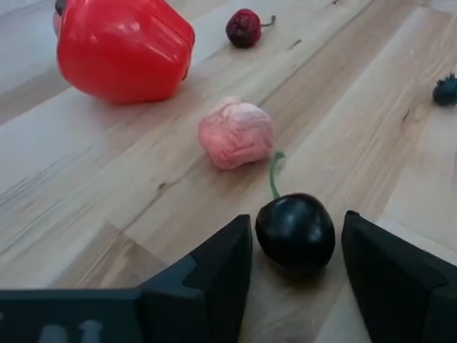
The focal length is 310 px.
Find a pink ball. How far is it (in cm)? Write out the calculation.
Location: (236, 127)
Endpoints: (200, 142), (271, 119)
Apparent size = sqrt((271 - 200)^2 + (142 - 119)^2) = 75 px
Actual size ≈ 3.0 cm
Distance from the camera = focal length * actual size / apparent size = 310 * 3.0 / 75 = 12.4 cm
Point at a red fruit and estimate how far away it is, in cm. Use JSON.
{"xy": [242, 29], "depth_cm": 19.3}
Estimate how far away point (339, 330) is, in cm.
9.3
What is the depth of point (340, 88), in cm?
17.1
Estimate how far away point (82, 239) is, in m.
0.113
